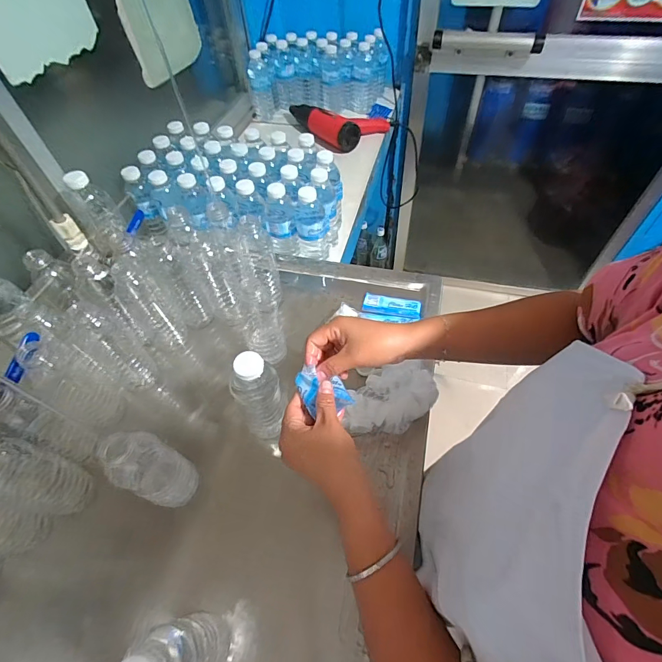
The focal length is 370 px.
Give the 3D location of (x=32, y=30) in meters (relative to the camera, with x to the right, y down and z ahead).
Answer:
(-0.432, -0.437, 0.547)

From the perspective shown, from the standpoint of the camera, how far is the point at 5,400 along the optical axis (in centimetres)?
39.1

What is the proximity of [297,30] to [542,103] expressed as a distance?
1.451 m

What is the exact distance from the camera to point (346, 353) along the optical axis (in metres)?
0.403

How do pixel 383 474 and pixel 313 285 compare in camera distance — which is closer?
pixel 383 474

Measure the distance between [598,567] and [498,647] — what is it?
83 millimetres

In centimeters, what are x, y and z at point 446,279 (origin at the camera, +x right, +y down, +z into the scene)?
(57.5, -25.6, 179.1)

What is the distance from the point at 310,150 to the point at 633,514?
2.496 feet

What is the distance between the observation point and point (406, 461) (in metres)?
0.496

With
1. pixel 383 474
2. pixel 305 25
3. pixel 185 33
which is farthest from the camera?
pixel 305 25

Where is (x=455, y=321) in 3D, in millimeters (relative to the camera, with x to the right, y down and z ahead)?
(143, -11, 412)

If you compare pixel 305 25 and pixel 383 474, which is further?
pixel 305 25

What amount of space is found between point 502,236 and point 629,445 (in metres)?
2.029

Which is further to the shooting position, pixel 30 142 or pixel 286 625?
pixel 30 142

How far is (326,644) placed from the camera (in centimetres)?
39.7

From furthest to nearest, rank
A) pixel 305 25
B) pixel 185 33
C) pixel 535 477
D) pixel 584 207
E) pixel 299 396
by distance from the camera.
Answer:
pixel 584 207 → pixel 305 25 → pixel 185 33 → pixel 299 396 → pixel 535 477

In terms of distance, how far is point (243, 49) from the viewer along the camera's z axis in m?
1.079

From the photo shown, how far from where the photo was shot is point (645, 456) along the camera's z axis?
18.8 cm

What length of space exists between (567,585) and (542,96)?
232.2 centimetres

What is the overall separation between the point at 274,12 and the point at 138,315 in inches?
40.61

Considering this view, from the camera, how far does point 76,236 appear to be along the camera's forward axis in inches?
20.40

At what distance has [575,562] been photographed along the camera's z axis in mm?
176

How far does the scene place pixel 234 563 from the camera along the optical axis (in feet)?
1.460
